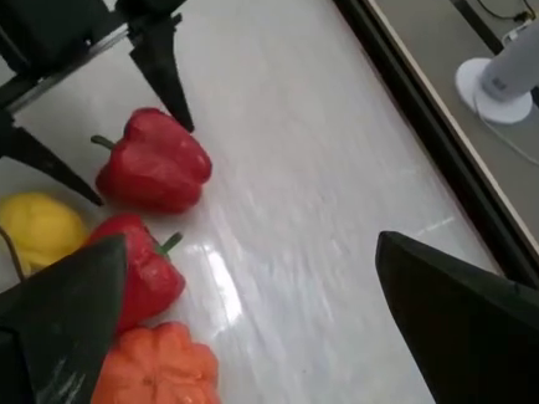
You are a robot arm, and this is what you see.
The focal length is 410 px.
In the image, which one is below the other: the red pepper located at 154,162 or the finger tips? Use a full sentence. The finger tips appear below the red pepper located at 154,162 in the image.
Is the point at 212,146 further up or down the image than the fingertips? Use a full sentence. The point at 212,146 is further up in the image.
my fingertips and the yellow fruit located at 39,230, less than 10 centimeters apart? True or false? False
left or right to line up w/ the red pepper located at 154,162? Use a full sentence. From the hand's current position, the red pepper located at 154,162 is to the left.
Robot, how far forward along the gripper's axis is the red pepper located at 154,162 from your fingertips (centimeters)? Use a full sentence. The fingertips would draw level with the red pepper located at 154,162 after a forward move of 17.3 centimeters.
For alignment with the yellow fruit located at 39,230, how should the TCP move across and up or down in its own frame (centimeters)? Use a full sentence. Aligning the claw with the yellow fruit located at 39,230 in the tool frame takes 12.3 centimeters to the left and 6.5 centimeters down.
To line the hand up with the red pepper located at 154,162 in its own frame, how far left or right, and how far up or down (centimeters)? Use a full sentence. Aligning the claw with the red pepper located at 154,162 in the gripper's own frame takes 5.1 centimeters to the left and 2.9 centimeters down.
